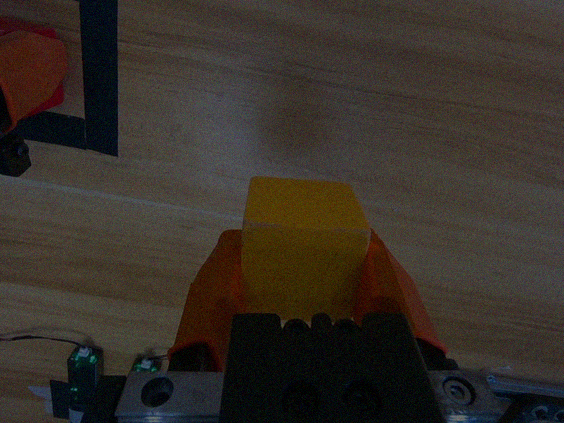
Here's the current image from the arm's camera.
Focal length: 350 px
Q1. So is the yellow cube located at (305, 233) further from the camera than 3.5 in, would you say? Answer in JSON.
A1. {"result": true}

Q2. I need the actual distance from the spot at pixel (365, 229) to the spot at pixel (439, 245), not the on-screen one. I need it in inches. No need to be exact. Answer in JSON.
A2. {"result_in": 6}

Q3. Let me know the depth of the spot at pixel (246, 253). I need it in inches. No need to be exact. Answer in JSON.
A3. {"result_in": 5}

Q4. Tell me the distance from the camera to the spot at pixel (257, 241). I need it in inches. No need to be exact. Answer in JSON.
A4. {"result_in": 4}

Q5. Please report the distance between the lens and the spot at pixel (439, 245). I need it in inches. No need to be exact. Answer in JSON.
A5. {"result_in": 10}

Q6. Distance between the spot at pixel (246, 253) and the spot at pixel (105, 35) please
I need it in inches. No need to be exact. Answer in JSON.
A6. {"result_in": 6}

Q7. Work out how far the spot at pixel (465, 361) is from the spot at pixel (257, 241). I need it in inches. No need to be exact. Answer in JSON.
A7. {"result_in": 11}

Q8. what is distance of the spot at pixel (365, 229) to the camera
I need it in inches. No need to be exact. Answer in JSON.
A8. {"result_in": 4}

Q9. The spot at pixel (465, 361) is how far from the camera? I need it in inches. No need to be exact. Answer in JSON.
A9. {"result_in": 12}

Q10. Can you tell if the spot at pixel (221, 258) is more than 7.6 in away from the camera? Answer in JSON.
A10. {"result": false}

